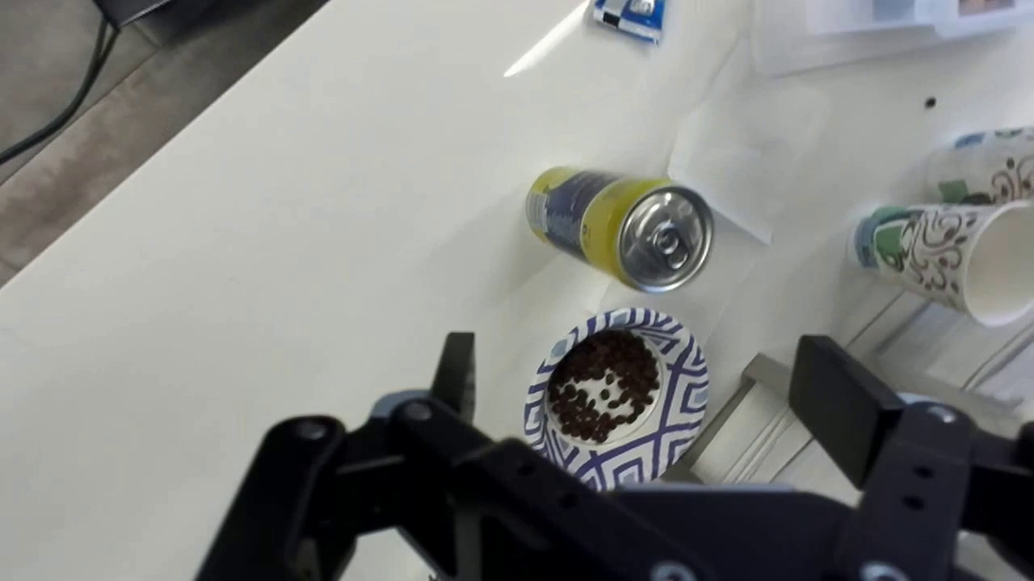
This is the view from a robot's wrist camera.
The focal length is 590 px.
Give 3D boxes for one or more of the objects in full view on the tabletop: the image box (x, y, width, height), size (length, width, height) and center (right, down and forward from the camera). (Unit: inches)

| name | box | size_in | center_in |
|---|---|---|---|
| yellow soda can | [526, 166, 188, 126] | [2.1, 2.1, 5.7] | [1.9, -1.7, 13.9] |

